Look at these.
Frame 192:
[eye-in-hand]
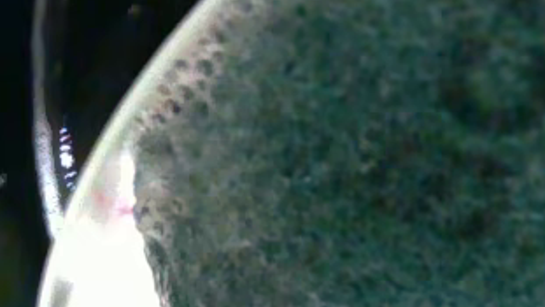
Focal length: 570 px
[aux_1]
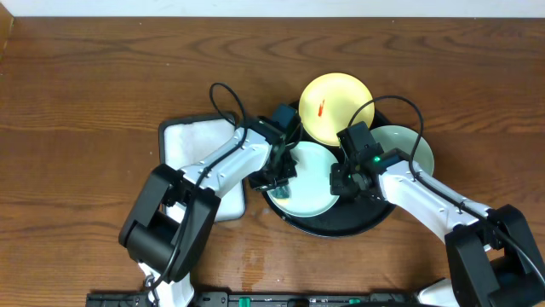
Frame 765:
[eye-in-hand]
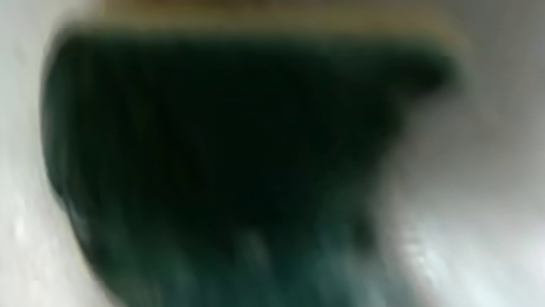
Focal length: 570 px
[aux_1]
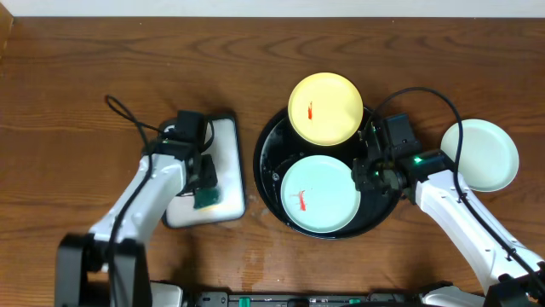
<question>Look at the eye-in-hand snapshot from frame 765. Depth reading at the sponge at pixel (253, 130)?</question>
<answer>About 10.8cm</answer>
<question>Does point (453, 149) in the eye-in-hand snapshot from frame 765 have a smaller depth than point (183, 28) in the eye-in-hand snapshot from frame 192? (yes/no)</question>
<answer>No</answer>
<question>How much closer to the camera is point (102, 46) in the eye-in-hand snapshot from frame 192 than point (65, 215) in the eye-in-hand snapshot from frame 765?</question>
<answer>2.9cm</answer>
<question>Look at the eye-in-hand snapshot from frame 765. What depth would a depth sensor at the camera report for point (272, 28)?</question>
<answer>About 10.5cm</answer>
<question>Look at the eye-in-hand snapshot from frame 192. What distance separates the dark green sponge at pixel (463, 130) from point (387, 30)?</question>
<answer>About 2.4cm</answer>
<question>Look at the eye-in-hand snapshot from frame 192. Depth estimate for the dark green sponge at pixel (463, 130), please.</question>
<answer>About 10.5cm</answer>
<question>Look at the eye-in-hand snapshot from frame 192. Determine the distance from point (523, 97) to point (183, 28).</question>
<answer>About 6.0cm</answer>
